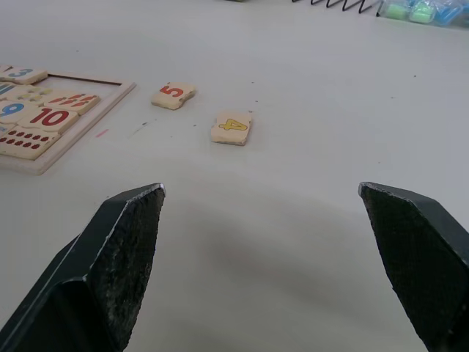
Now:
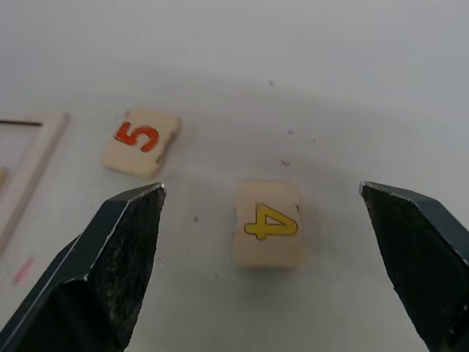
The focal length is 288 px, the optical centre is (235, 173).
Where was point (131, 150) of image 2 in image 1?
[167, 95]
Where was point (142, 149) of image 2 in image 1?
[173, 95]
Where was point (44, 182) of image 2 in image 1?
[118, 105]
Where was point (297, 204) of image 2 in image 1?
[249, 121]
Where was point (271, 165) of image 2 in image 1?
[241, 108]
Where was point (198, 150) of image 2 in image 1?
[203, 100]
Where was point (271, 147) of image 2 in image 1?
[244, 102]
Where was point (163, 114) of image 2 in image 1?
[187, 85]
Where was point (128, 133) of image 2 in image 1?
[167, 90]
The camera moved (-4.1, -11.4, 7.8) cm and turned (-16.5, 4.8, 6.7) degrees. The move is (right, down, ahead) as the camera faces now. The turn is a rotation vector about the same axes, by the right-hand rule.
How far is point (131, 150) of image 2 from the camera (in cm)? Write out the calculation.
Same point in image 1: (167, 95)
Lens distortion: small
Corrected for the turn = (167, 95) rotated by (16.5, -4.8, -6.7) degrees = (115, 4)
Parallax in y = 4 - 150 = -146 px
Pixels from centre = 4 - 173 = -169 px
Depth = (focal length * move down - pixels from centre * move ahead) / parallax = (288 * (-11.4) - (-169) * 7.8) / (-146) = (-3283.2 - (-1318.2)) / (-146) = -1965 / (-146) = 13.5 cm
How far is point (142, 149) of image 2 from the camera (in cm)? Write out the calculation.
Same point in image 1: (173, 95)
Lens distortion: small
Corrected for the turn = (173, 95) rotated by (16.5, -4.8, -6.7) degrees = (122, 3)
Parallax in y = 3 - 149 = -146 px
Pixels from centre = 3 - 173 = -170 px
Depth = (focal length * move down - pixels from centre * move ahead) / parallax = (288 * (-11.4) - (-170) * 7.8) / (-146) = (-3283.2 - (-1326)) / (-146) = -1957.2 / (-146) = 13.4 cm
